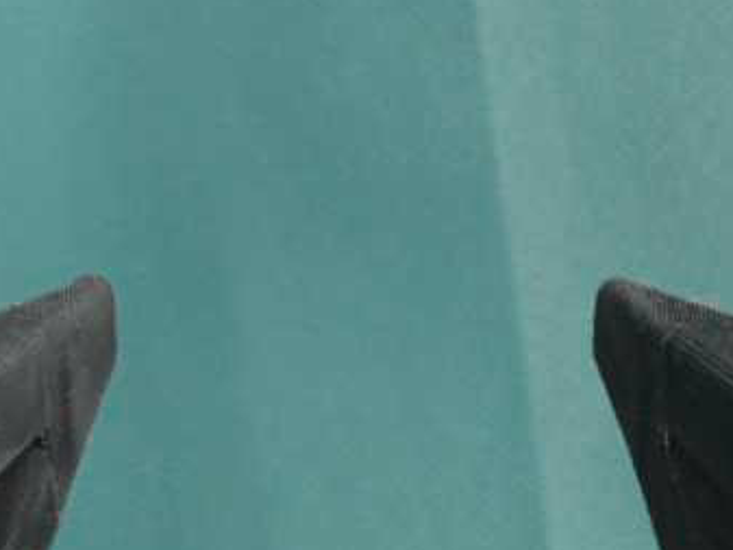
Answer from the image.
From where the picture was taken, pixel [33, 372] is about 13.6cm away.
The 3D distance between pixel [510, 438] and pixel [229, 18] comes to 8.4cm.
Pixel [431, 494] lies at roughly 23.0cm from the camera.
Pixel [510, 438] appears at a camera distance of 23.0cm.
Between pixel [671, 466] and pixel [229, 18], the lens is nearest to pixel [671, 466].
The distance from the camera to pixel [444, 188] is 23.1cm.
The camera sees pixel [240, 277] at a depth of 23.0cm.
